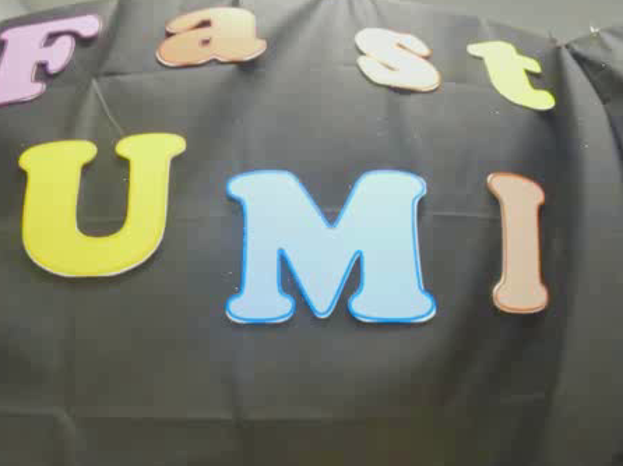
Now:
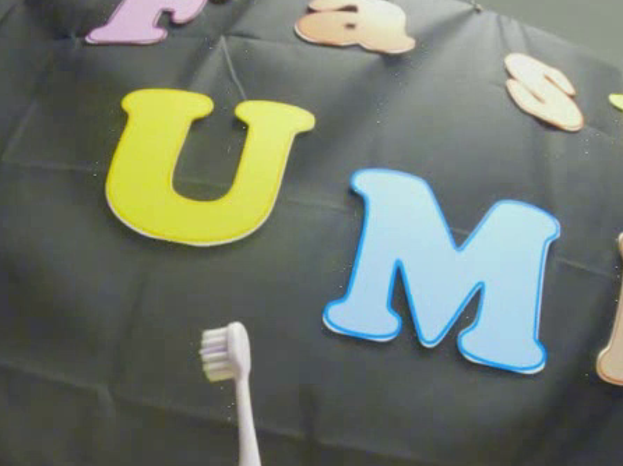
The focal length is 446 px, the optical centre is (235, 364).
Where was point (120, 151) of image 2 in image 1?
[27, 206]
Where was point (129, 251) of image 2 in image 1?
[54, 292]
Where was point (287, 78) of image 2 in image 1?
[156, 106]
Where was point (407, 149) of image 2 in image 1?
[272, 147]
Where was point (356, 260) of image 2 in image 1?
[244, 256]
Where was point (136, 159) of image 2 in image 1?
[41, 211]
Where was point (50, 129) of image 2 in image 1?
out of view
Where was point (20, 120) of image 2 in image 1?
out of view
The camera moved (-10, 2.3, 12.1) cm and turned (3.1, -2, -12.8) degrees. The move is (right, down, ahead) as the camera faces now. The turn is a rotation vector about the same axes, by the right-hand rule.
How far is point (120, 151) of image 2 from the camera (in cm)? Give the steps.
Match in image 1: (27, 206)
Lens distortion: too large to triangulate
Depth: about 62.9 cm
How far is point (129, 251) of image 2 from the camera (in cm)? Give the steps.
Match in image 1: (54, 292)
Lens distortion: too large to triangulate
Depth: about 62.1 cm
